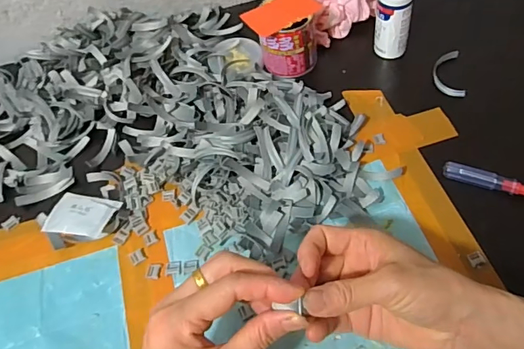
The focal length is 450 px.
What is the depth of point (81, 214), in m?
0.413
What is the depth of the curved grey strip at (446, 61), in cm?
52.6
